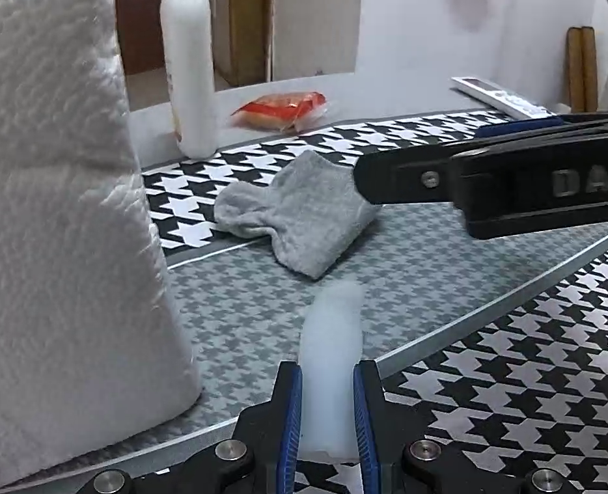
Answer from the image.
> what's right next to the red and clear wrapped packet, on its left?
a white bottle is standing just to the left of the packet.
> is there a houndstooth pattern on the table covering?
yes, there is
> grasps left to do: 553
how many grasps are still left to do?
there are 553 grasps left to do.
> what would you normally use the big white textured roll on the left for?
it looks like a paper towel roll, which is normally used for wiping up spills and drying things.
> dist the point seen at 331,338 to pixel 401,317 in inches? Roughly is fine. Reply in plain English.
~3 in
